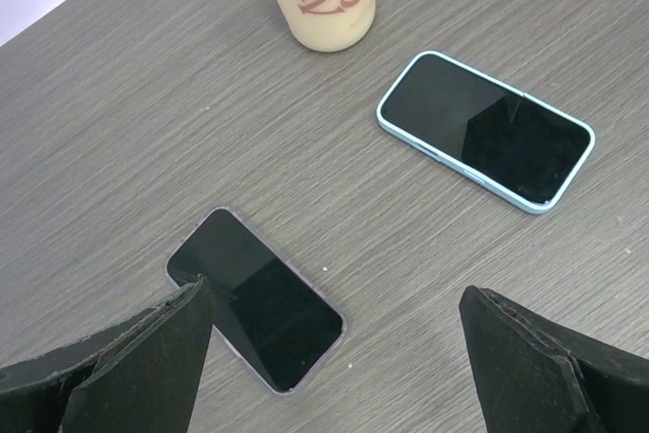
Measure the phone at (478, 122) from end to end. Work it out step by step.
Real size ≈ 15.2 cm
Opposite edges: (398, 76), (572, 177)
Size in pixels = √((572 − 398)² + (177 − 76)²) = 201 px
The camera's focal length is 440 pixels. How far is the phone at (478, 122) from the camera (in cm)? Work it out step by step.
Depth = focal length × real size ÷ size in pixels = 440 × 15.2 ÷ 201 = 33.3 cm
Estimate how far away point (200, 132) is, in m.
0.392
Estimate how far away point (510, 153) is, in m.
0.319
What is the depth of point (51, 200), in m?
0.406
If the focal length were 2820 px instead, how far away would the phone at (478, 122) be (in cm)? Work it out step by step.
Depth = focal length × real size ÷ size in pixels = 2820 × 15.2 ÷ 201 = 213.3 cm
